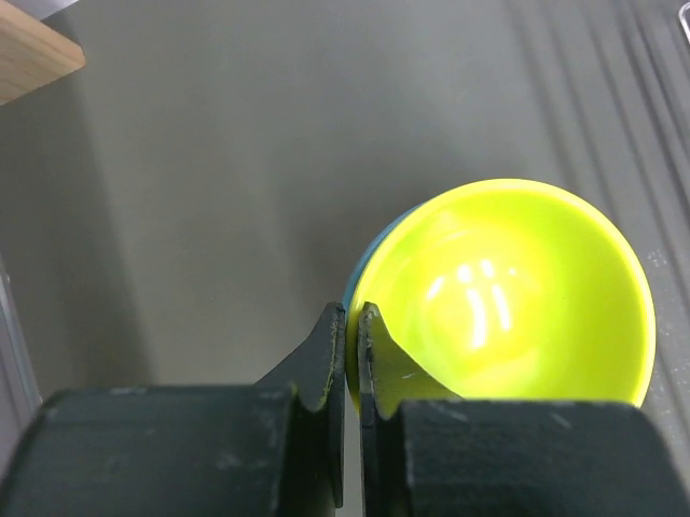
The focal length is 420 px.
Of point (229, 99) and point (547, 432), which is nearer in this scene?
point (547, 432)

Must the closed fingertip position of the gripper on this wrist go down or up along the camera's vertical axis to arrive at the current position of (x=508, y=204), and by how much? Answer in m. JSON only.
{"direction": "up", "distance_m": 0.039}

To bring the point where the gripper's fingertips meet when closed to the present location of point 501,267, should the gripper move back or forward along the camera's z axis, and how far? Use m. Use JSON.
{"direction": "forward", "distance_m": 0.027}

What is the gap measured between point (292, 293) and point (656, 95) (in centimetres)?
23.7

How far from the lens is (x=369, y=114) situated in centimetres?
26.0

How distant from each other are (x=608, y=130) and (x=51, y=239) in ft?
1.23

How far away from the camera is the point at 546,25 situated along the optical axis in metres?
0.24

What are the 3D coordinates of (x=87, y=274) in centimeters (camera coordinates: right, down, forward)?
(-18.8, 1.1, 29.9)

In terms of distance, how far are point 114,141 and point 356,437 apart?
27.7 cm

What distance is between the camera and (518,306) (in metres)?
0.18

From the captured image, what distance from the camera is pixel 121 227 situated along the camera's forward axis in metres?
0.29

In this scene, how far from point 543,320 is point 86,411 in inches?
7.06

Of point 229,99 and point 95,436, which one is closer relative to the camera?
point 95,436

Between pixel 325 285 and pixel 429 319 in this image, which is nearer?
pixel 429 319

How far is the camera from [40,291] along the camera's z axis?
0.31 meters

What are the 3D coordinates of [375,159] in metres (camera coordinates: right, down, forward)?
(0.015, -0.061, 0.259)

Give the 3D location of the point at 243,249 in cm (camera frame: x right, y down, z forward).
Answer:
(-7.0, -0.6, 27.6)

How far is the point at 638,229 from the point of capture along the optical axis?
9.11 inches

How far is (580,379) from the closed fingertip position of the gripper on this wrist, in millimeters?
98

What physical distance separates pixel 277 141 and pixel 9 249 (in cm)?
22.4

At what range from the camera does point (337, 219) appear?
10.39 inches

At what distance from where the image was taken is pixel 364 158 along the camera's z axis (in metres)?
0.26

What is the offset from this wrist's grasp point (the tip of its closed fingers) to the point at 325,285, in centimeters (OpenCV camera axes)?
(-1.7, -0.2, 11.7)

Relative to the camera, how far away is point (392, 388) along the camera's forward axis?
0.249ft

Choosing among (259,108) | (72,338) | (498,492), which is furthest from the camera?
(72,338)

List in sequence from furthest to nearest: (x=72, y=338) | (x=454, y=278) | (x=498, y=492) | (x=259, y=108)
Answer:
(x=72, y=338) > (x=259, y=108) > (x=454, y=278) > (x=498, y=492)

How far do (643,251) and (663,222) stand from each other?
19 mm
